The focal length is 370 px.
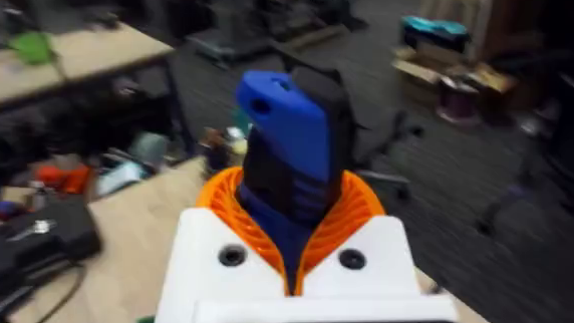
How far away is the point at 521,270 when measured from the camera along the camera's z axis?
178.2 cm

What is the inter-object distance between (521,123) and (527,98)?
11.77 inches

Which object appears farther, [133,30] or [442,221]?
[133,30]

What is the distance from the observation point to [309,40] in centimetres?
482.3

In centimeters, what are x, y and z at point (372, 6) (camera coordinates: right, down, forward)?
(140.6, -255.2, 604.2)

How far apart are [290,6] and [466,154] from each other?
11.019 feet

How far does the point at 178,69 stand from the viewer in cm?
426.0

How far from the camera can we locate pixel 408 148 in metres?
2.717

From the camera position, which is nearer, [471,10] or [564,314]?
[564,314]

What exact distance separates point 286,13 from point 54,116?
3.162m

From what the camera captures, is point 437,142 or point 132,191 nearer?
point 132,191

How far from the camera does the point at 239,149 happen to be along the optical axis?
43.91 inches

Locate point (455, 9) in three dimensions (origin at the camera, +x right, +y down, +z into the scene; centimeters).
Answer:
(162.4, -147.3, 356.8)

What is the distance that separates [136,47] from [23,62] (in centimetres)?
69.3

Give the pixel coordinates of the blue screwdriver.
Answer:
(281, 126)

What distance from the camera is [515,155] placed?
2596 millimetres

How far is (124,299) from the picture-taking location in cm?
71.0

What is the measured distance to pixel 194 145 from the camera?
281.0 cm
